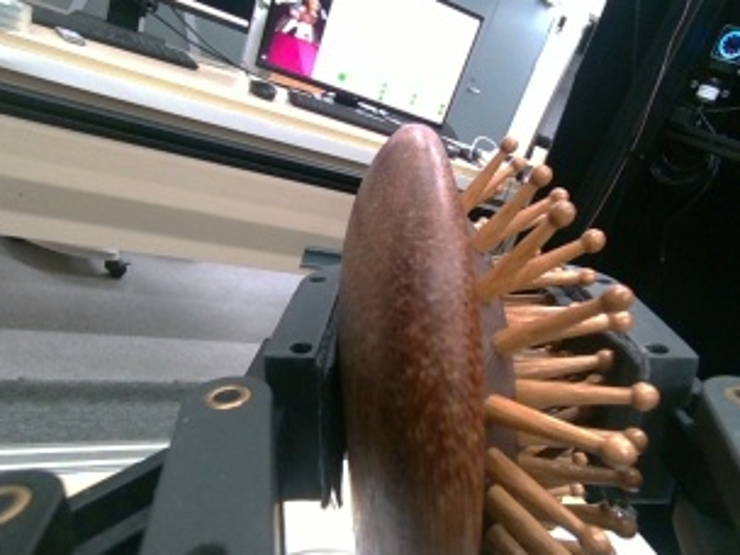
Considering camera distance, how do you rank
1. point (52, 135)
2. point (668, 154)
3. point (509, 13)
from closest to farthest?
1. point (52, 135)
2. point (668, 154)
3. point (509, 13)

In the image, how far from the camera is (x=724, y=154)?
3.624ft

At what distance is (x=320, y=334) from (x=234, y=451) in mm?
28

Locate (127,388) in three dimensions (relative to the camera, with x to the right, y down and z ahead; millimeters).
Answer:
(-600, 275, 1348)

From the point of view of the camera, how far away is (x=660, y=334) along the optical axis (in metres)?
0.085

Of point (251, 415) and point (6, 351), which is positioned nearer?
point (251, 415)

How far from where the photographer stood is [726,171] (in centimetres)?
117.9

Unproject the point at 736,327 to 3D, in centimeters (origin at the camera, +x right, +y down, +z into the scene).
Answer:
(83.5, 11.4, 114.7)

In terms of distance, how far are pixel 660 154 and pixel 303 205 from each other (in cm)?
90.6

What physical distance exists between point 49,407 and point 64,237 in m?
0.386

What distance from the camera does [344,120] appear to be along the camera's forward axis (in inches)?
57.55

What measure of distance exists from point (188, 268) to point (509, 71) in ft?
12.954

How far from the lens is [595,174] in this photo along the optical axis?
1267mm

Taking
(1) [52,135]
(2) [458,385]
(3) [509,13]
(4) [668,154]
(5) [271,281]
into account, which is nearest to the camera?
(2) [458,385]

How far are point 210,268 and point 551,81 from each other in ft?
13.213

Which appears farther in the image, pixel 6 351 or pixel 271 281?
pixel 271 281

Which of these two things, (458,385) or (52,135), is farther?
(52,135)

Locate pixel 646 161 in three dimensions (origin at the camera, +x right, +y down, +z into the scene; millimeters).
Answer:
(680, -285, 1254)

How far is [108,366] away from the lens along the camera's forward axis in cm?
138.7

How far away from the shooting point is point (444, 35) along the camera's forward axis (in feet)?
5.228

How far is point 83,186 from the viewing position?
46.94 inches

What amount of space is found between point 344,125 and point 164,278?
2.846 ft

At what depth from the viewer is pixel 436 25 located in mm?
1577
